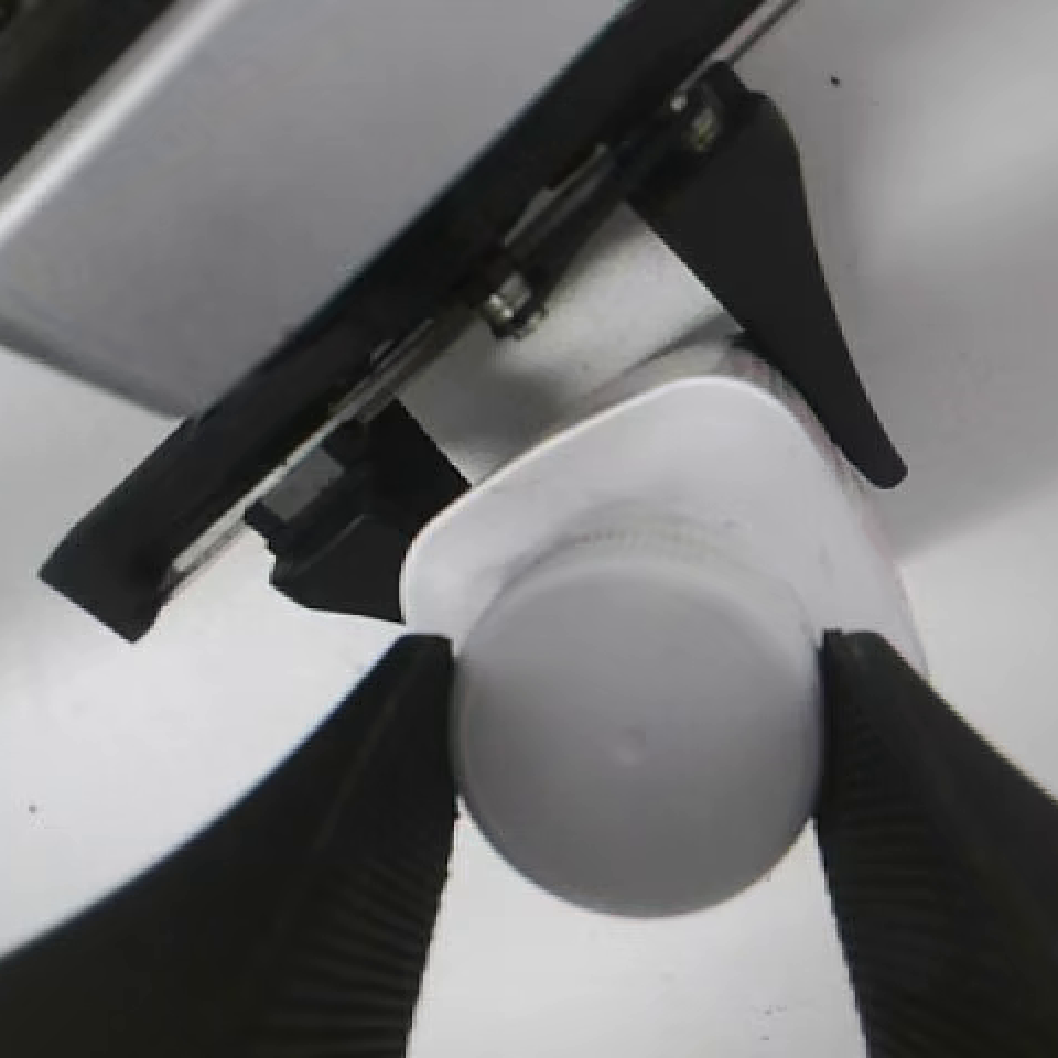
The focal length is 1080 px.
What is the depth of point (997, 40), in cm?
20.6
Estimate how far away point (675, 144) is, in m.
0.16
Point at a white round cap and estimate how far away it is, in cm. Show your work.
Location: (638, 721)
Endpoints: (637, 532), (637, 913)
Size in the image = 913 - 532 = 381 px
Real size ≈ 3.8 cm
Depth = focal length · real size / size in the image = 1080 · 3.8 / 381 = 10.8 cm
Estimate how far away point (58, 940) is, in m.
0.07
